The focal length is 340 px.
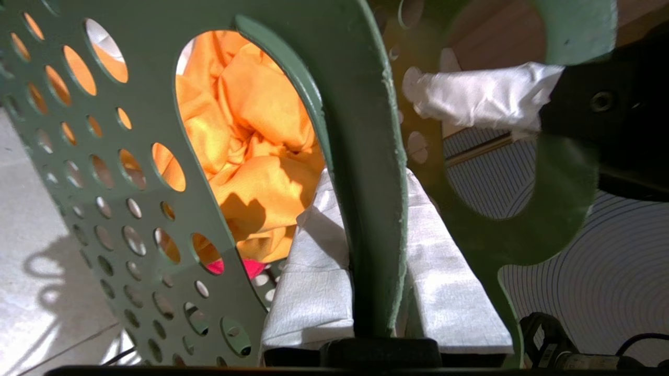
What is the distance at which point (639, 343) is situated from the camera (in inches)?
25.45

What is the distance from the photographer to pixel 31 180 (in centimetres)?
57.8
